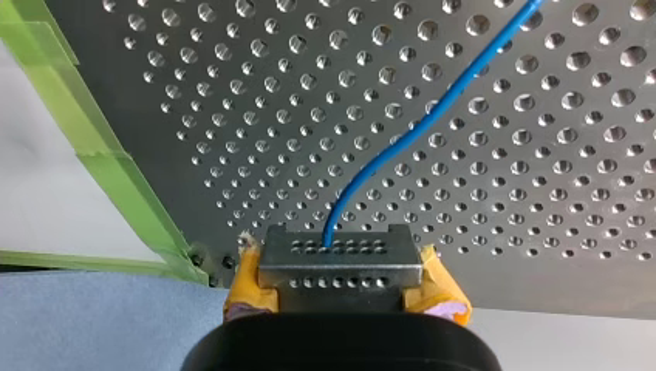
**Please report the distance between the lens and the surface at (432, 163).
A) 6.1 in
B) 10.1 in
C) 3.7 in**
B

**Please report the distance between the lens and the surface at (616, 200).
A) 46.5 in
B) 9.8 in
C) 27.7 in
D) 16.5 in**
B

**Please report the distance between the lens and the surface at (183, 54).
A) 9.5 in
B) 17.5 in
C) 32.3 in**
A

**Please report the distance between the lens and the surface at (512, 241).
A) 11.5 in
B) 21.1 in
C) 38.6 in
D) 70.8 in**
A

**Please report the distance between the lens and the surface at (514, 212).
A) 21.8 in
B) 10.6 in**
B

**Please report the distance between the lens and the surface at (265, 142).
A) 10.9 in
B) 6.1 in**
A

